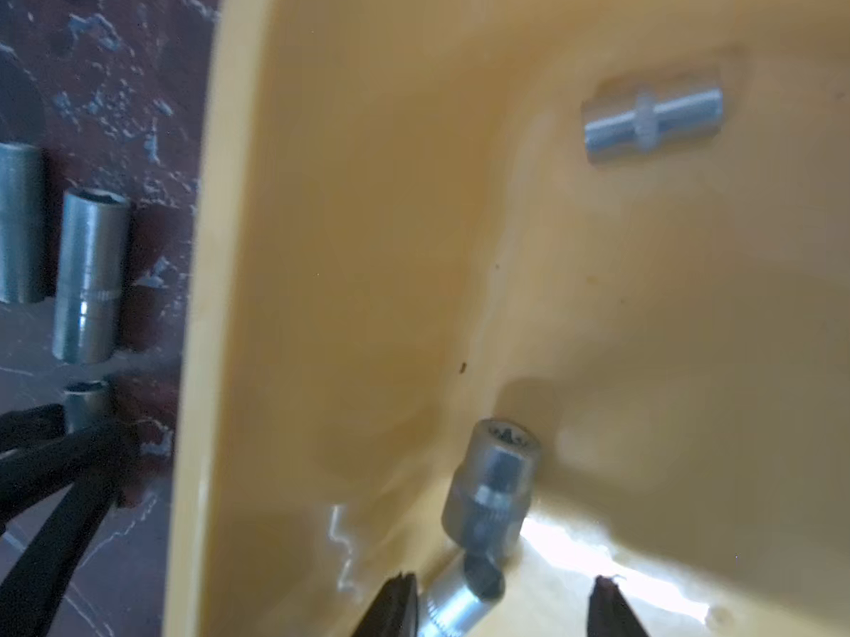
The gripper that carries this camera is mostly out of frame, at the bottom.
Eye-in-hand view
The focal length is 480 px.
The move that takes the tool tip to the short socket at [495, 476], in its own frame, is 0.0in left, 0.6in up and 0.6in forward.
